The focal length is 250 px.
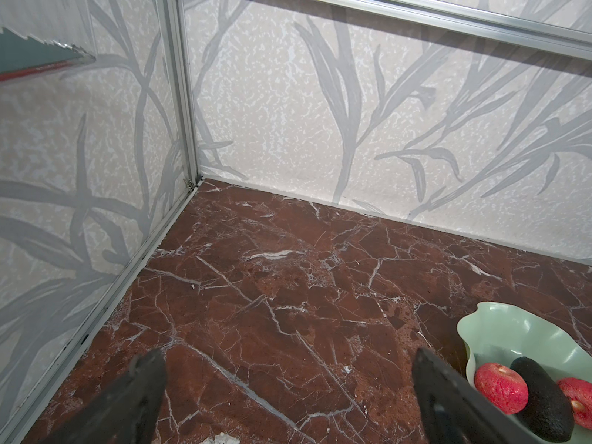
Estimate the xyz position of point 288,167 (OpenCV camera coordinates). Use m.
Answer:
(-0.020, -0.131, 0.636)

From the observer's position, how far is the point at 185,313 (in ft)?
1.293

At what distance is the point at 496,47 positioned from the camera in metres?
0.443

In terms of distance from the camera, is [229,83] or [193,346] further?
[229,83]

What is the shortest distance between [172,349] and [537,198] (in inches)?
32.33

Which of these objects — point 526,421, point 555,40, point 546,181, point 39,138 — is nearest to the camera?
point 39,138

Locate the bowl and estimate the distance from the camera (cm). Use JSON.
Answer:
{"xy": [492, 311], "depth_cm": 42.7}

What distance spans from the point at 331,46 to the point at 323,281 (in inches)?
16.35

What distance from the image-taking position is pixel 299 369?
36.8 cm

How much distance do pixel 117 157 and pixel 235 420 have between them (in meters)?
0.418

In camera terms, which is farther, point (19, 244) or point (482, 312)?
point (482, 312)

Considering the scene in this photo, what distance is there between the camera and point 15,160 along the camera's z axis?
269 millimetres

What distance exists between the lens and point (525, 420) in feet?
1.160

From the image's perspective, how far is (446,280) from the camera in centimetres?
53.4

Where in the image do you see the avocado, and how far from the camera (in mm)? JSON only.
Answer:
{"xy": [542, 400], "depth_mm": 345}

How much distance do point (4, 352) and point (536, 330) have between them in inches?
30.11

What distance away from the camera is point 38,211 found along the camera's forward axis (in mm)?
303

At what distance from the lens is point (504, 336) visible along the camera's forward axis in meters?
0.435

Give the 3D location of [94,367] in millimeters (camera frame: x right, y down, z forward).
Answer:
(-270, 181, 324)
